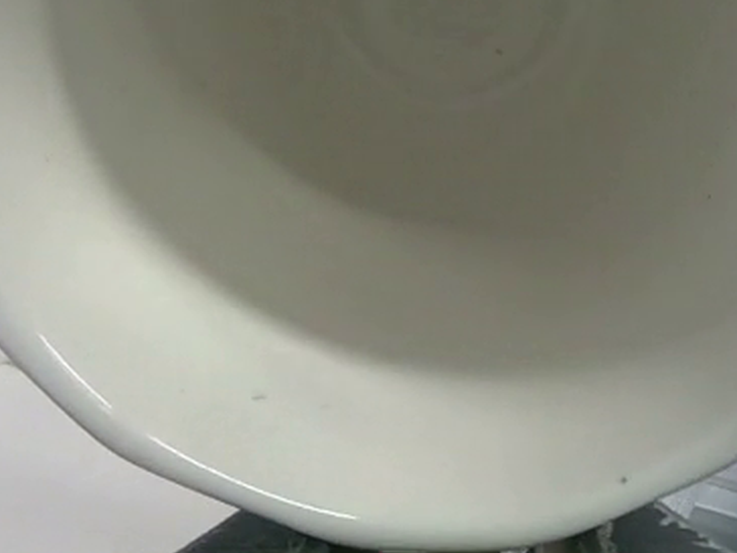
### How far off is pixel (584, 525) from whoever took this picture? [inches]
I'd say 3.2 in.

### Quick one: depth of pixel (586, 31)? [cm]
Around 10.8 cm.

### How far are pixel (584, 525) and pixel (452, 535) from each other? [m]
The distance is about 0.013 m.

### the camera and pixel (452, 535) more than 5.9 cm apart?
yes

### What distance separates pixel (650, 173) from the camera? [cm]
It's roughly 9.8 cm from the lens.

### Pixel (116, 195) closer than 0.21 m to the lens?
yes

